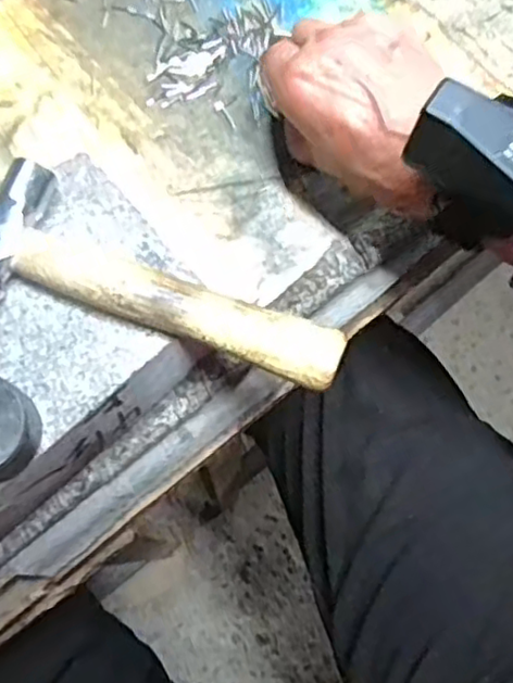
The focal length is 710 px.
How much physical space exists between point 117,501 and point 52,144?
7.46 inches

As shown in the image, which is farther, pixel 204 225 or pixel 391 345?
pixel 391 345

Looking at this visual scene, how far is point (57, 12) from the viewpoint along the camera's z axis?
39.9cm

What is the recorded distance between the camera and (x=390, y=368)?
0.426 metres

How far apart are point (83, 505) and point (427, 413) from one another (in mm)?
203

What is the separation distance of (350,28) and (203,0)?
0.446ft

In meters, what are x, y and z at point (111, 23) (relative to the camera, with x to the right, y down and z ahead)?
(-0.082, -0.181, 0.400)

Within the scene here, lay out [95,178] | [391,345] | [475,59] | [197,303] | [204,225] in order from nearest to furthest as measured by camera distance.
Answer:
[197,303] → [95,178] → [204,225] → [475,59] → [391,345]

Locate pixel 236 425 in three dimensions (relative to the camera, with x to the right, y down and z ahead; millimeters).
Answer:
(-10, 41, 351)

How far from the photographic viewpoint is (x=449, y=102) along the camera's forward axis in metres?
0.253

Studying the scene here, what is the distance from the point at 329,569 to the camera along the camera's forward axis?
0.420m

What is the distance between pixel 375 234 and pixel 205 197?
0.089 metres

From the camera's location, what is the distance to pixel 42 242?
27.8cm

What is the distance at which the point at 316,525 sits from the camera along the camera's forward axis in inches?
16.85

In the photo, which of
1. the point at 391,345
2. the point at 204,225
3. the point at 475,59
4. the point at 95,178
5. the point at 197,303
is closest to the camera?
the point at 197,303

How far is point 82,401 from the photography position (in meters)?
0.274

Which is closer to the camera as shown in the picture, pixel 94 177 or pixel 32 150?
pixel 94 177

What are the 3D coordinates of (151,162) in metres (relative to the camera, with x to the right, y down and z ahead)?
(-0.056, -0.095, 0.375)

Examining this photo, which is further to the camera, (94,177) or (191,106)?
(191,106)

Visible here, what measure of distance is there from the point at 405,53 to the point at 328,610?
308 millimetres

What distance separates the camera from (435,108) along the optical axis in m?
0.253

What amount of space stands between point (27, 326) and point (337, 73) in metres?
0.168

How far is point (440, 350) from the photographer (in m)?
0.923
